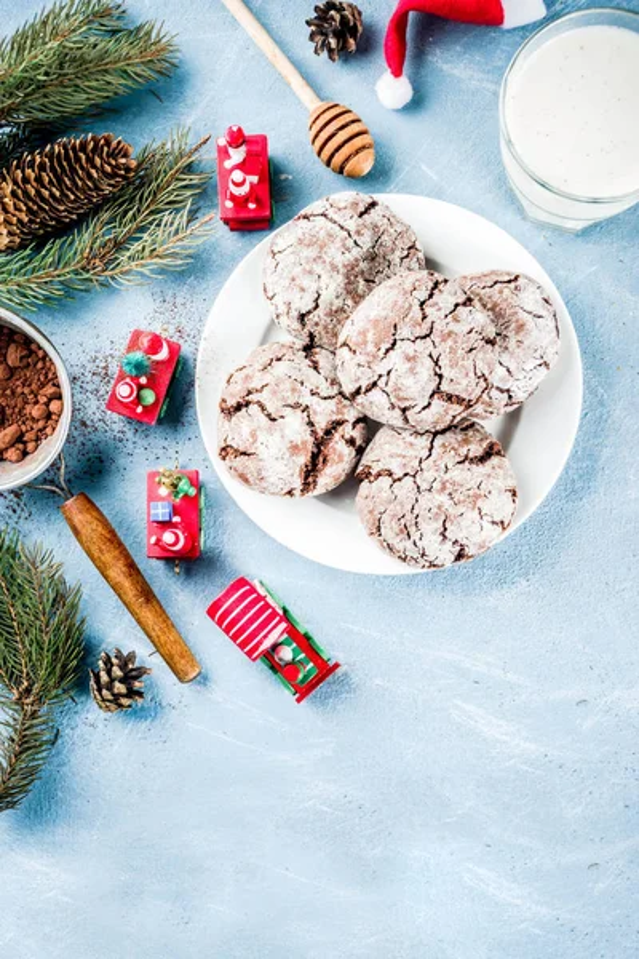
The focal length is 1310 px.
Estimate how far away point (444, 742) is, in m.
0.669
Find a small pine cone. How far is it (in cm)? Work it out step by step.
Location: (117, 681)
Opposite edges: (109, 712), (123, 654)
Span in the image = sqrt((123 - 109)^2 + (712 - 654)^2) = 60 px
True span ≈ 2.9 cm
Depth = focal length * true span / span in the image = 1310 * 2.9 / 60 = 63.3 cm
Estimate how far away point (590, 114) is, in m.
0.611
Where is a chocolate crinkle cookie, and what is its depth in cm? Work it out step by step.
Location: (334, 264)
Opposite edges: (273, 318), (392, 211)
Span in the image = sqrt((392 - 273)^2 + (318 - 211)^2) = 160 px
True span ≈ 7.2 cm
Depth = focal length * true span / span in the image = 1310 * 7.2 / 160 = 59.0 cm
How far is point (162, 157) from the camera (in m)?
0.648
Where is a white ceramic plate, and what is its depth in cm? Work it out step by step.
Location: (516, 430)
Opposite edges: (210, 456), (571, 322)
Span in the image = sqrt((571 - 210)^2 + (456 - 322)^2) = 385 px
True span ≈ 18.4 cm
Depth = focal length * true span / span in the image = 1310 * 18.4 / 385 = 62.6 cm
